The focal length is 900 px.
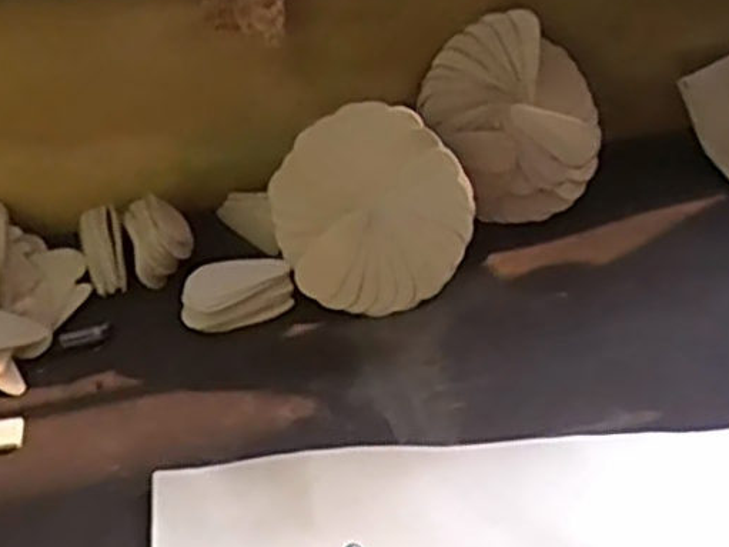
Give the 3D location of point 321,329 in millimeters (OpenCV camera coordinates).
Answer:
(-29, 39, 618)

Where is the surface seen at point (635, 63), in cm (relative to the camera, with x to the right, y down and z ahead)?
(21.8, -16.7, 72.2)

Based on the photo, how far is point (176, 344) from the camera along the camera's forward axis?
61.2 centimetres

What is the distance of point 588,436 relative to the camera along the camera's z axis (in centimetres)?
53.9

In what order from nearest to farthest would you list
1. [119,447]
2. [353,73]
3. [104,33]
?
1. [119,447]
2. [104,33]
3. [353,73]

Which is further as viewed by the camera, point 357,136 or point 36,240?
point 36,240

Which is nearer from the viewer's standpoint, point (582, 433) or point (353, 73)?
point (582, 433)

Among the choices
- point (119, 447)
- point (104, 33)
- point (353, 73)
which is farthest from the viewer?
point (353, 73)

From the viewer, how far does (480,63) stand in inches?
26.89

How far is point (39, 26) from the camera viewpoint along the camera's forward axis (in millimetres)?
597

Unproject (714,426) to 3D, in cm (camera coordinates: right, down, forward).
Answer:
(22.3, 9.7, 55.9)

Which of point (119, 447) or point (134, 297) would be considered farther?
point (134, 297)

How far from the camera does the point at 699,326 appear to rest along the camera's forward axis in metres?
0.614

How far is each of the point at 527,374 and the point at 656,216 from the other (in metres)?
0.193

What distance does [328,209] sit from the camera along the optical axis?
611 millimetres

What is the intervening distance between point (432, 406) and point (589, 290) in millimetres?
155

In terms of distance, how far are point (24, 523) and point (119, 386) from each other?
0.358 ft

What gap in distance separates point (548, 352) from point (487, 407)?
69mm

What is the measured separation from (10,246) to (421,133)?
29.7 cm

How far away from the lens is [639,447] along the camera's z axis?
1.759ft

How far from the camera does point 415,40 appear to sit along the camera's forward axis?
2.211 ft

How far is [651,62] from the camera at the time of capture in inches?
28.67

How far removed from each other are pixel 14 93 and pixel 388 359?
0.307 m
